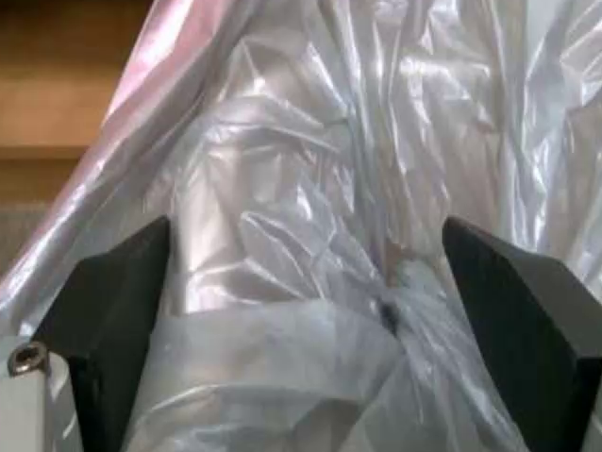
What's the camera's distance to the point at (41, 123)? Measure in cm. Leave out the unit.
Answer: 39.4
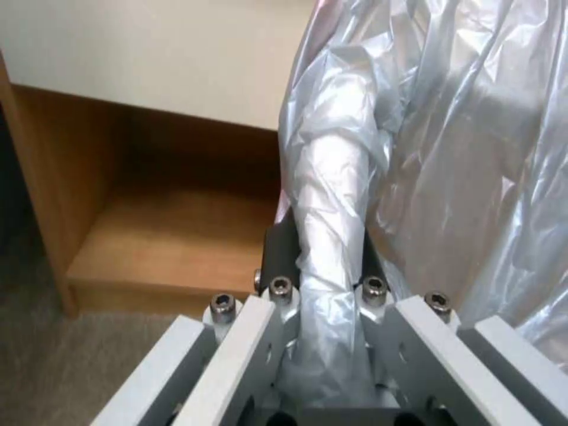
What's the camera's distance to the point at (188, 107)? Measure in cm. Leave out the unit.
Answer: 30.0
